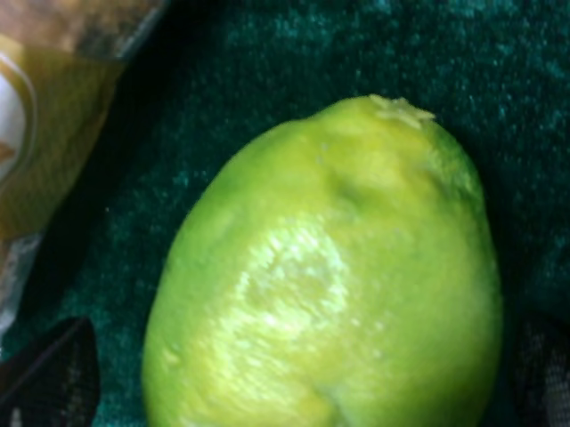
Could you work out the distance between the surface at (x=559, y=252) and the surface at (x=436, y=28)? No need to be exact. Tell me briefly.
~6cm
Less than 5cm between the lens and the surface at (x=436, y=28)? Answer yes or no.
No.
Camera distance of the surface at (x=109, y=51)? No need to be exact. Tell me briefly.
Estimated at 10cm.
Estimate the camera's range to the surface at (x=509, y=242). No need to be exact. Tell me briefly.
13cm.
What's the distance from my viewpoint to the surface at (x=553, y=42)? No need to be exact. Tell me briefly.
Close to 11cm.
The surface at (x=559, y=252) is how far from the camera? No need to be exact. Tell me briefly.
Looks like 13cm.
What distance is the surface at (x=160, y=145) from the camera at? No need to be exact. Tell me briefly.
Its depth is about 13cm.
